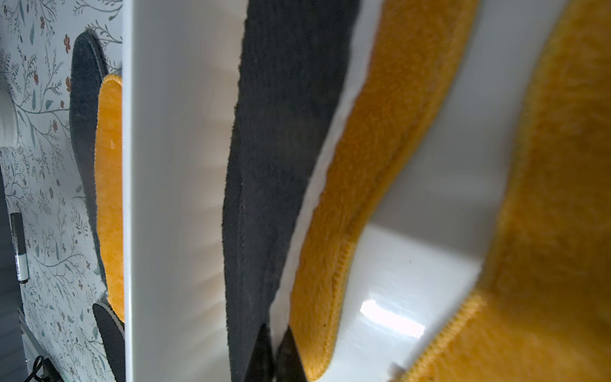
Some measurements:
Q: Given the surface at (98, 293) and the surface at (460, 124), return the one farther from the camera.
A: The surface at (98, 293) is further away.
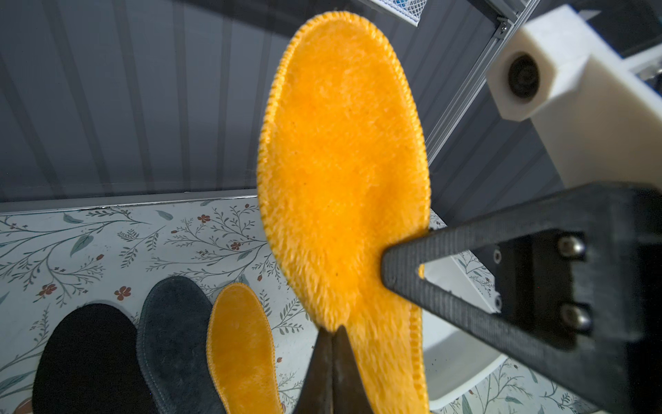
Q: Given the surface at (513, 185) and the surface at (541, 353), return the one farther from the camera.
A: The surface at (513, 185) is further away.
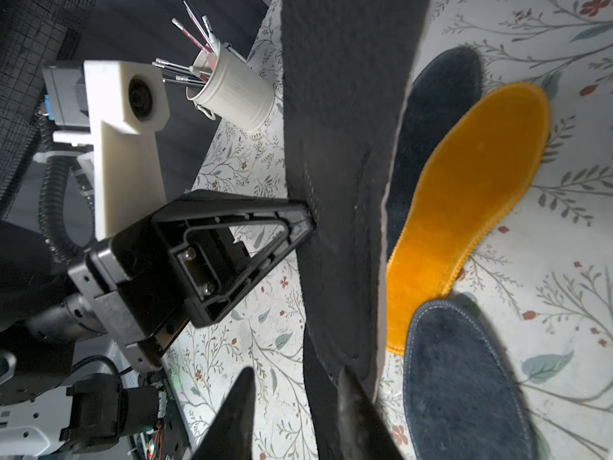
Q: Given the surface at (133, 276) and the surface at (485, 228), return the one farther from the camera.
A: The surface at (485, 228) is further away.
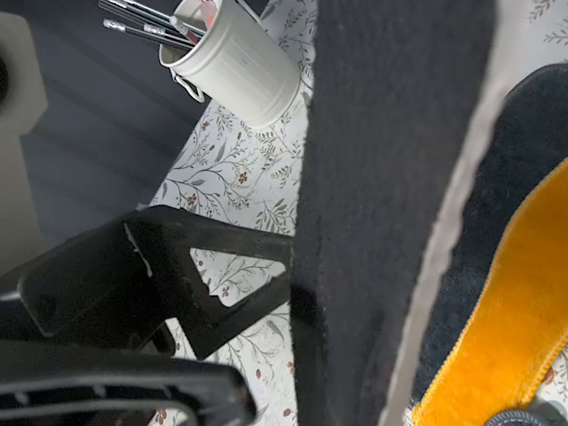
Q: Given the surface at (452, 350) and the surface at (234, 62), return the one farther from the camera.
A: The surface at (234, 62) is further away.
